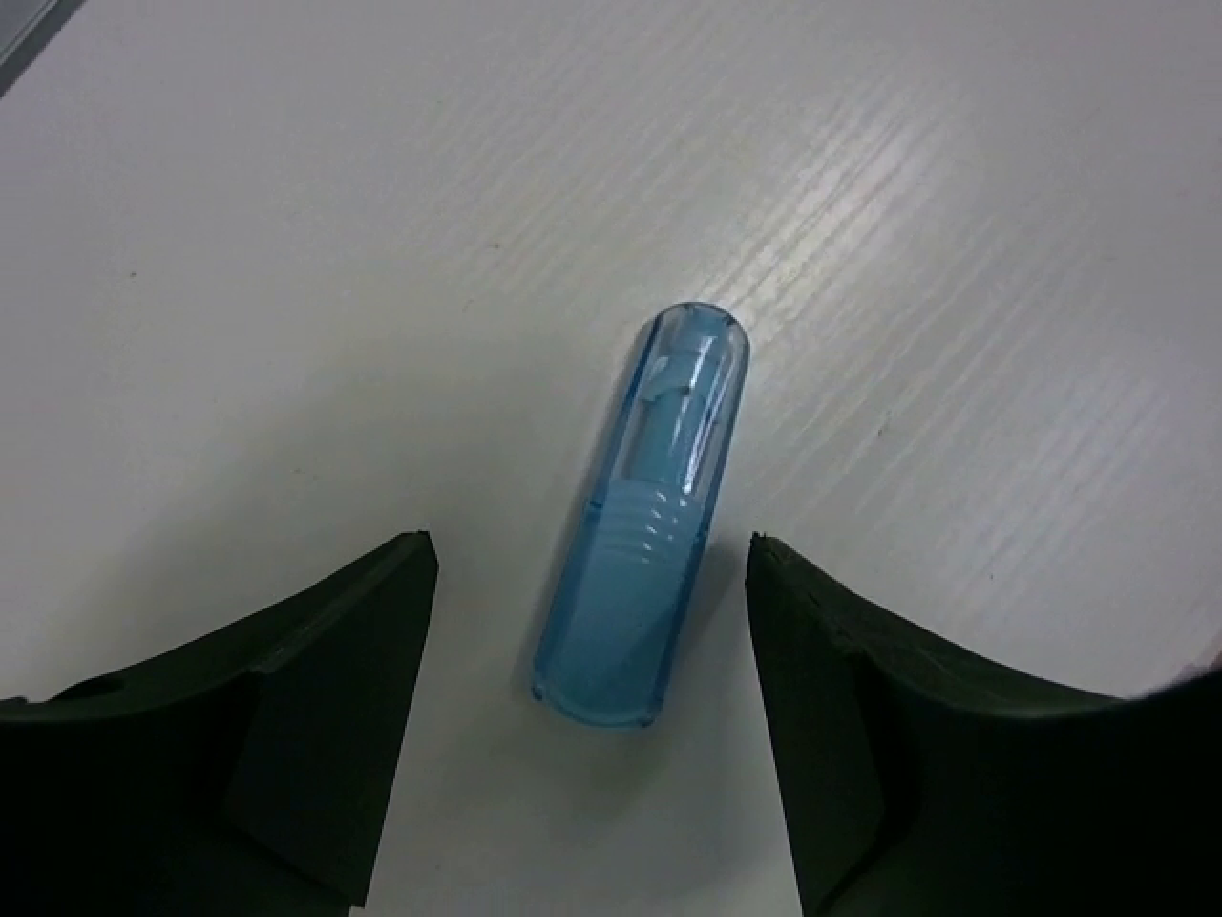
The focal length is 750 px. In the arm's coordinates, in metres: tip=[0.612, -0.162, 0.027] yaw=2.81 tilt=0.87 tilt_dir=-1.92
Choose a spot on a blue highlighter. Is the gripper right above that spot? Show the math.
Blue highlighter: at (640, 526)
Spot straight below the gripper: (584, 552)
Offset right in the picture ≈ 0.012 m
Offset up in the picture ≈ 0.006 m
Picture right, in the arm's axes = (cos(yaw), sin(yaw)) = (cos(2.81), sin(2.81)) = (-0.946, 0.326)
Picture up, in the arm's axes = (-sin(yaw), cos(yaw)) = (-0.326, -0.946)
Move = offset right · picture right + offset up · picture up = 0.012 · (-0.946, 0.326) + 0.006 · (-0.326, -0.946) = (-0.013, -0.002) m
Goal = tip + move = (0.612, -0.162) + (-0.013, -0.002) = (0.599, -0.164) m
Distance to move = √((-0.013)² + (-0.002)²) = 0.013 m
Lined up (within 0.02 m)? 0.013 < 0.02, so yes
